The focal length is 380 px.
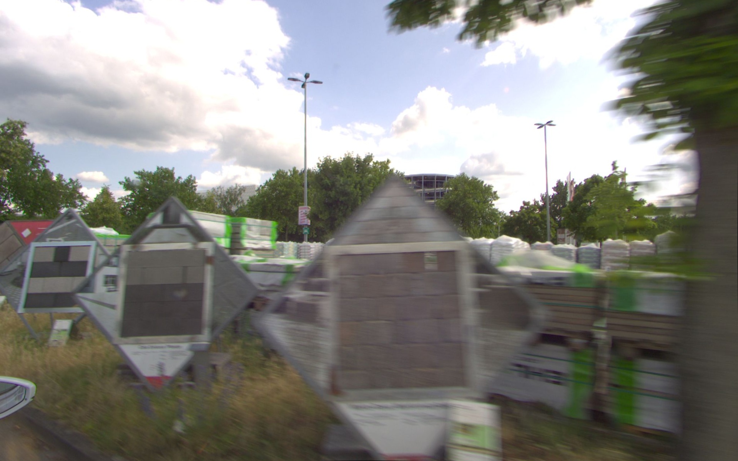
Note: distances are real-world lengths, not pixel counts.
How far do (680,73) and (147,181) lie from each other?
49.9 meters

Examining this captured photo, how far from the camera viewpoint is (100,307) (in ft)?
11.8

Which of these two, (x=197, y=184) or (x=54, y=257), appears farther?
(x=197, y=184)

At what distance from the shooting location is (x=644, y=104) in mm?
1697

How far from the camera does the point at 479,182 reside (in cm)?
5998

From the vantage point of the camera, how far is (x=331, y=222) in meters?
23.5

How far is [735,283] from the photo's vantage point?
1478mm

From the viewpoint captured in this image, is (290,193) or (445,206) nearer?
(290,193)

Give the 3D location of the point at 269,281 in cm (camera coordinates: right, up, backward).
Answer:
(-124, -53, -469)

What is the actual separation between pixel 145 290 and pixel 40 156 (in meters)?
50.1

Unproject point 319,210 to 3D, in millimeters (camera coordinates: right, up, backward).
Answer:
(-3062, 1601, -23246)

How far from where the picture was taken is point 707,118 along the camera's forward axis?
61.3 inches

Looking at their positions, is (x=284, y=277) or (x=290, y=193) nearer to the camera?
(x=284, y=277)

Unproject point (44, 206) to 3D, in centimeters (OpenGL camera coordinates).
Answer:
(-3666, 335, -4255)

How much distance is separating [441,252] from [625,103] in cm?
118

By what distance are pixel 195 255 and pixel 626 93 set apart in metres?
3.55

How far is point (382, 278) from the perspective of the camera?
2.36 m

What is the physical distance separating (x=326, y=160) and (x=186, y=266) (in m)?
21.2

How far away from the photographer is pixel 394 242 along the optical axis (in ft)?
7.93

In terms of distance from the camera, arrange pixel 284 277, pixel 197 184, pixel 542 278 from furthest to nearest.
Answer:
pixel 197 184 → pixel 284 277 → pixel 542 278

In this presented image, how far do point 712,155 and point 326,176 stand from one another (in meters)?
21.4

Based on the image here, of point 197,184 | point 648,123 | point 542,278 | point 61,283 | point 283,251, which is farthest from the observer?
point 197,184

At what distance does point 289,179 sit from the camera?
2044 inches
